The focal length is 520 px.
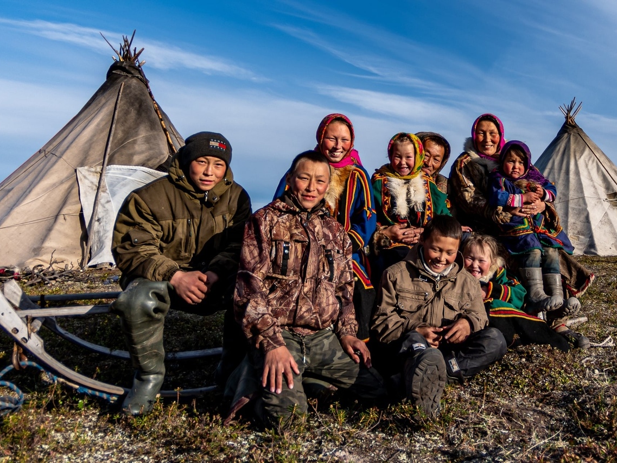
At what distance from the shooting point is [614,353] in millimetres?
4083

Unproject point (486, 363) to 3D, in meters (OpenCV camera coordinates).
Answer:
(1.21, 0.90, 3.52)

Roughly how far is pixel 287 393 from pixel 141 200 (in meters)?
1.55

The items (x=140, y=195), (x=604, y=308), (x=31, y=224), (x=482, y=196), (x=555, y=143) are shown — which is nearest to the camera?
(x=140, y=195)

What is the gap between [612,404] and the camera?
303cm

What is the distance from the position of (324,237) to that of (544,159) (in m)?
12.8

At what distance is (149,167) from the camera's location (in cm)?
975

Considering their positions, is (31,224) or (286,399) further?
(31,224)

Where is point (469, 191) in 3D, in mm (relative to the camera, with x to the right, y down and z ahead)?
(1446, -361, 4668)

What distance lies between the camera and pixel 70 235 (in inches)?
356

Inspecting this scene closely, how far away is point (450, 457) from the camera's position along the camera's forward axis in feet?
8.74

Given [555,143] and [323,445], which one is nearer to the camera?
[323,445]

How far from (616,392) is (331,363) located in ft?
6.07

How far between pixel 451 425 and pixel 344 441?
2.08ft

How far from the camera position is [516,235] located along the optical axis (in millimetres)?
4515

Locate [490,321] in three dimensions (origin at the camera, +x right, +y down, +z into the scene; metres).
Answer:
(1.39, 0.68, 3.94)

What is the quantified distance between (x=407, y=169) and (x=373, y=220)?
62cm

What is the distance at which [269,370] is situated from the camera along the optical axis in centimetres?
286

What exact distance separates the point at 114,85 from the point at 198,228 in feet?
26.8

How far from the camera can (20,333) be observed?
10.0 ft

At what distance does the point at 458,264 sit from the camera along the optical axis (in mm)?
3791

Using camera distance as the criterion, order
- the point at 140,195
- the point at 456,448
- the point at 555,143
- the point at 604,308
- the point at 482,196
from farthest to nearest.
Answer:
the point at 555,143, the point at 604,308, the point at 482,196, the point at 140,195, the point at 456,448

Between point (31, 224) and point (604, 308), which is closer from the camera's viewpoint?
point (604, 308)
